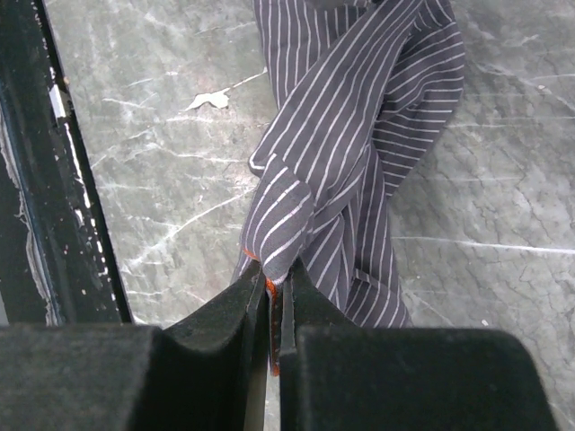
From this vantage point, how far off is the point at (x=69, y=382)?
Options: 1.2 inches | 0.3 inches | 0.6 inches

1.2 inches

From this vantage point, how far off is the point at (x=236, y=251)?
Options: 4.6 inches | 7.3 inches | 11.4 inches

11.4 inches

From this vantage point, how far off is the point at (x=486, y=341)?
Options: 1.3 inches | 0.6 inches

1.3 inches

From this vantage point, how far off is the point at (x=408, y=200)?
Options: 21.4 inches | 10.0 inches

10.0 inches

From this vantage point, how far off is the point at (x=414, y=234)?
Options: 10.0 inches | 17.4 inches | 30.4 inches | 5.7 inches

10.0 inches

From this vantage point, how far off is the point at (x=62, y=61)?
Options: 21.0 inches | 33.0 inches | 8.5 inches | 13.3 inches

13.3 inches

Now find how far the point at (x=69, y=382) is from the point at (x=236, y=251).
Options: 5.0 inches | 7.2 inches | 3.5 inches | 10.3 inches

10.3 inches

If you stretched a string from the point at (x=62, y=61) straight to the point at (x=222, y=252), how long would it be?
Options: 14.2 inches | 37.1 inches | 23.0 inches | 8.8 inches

8.8 inches

